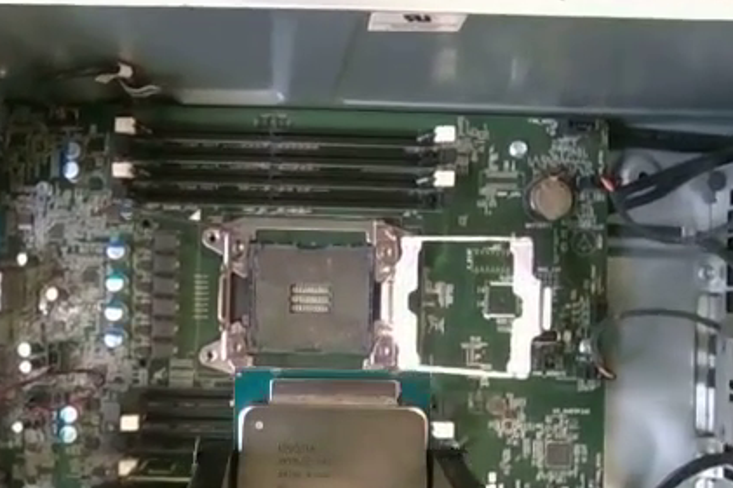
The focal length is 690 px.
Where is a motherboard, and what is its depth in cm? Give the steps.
Position in the image: (185, 246)
Opposite edges: (13, 316), (591, 328)
Size in pixels = sqrt((591 - 13)^2 + (328 - 316)^2) = 578 px
True size: about 27.9 cm
Depth = focal length * true size / size in pixels = 690 * 27.9 / 578 = 33.3 cm
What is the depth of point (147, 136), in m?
0.326
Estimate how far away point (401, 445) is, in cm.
15.7
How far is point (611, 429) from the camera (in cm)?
34.9
